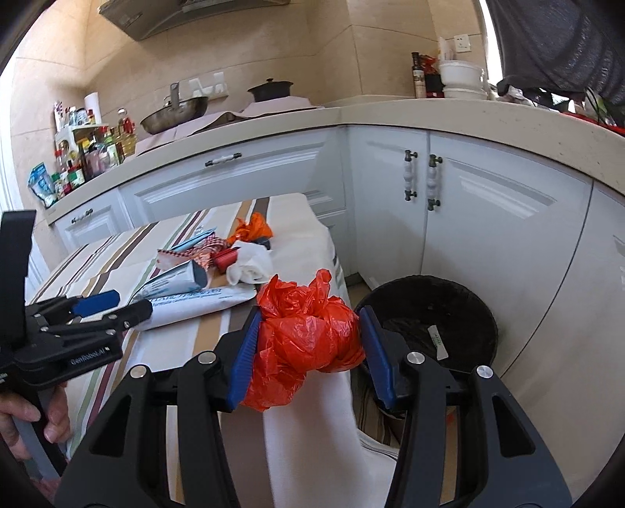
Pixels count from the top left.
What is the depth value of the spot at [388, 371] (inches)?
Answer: 2.8 in.
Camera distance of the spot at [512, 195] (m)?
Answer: 0.266 m.
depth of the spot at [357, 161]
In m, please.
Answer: 0.752 m.
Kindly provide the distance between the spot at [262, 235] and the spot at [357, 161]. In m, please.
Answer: 0.572 m.
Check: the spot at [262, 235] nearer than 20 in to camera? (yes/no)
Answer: Yes.
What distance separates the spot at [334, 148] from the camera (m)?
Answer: 0.765 m.
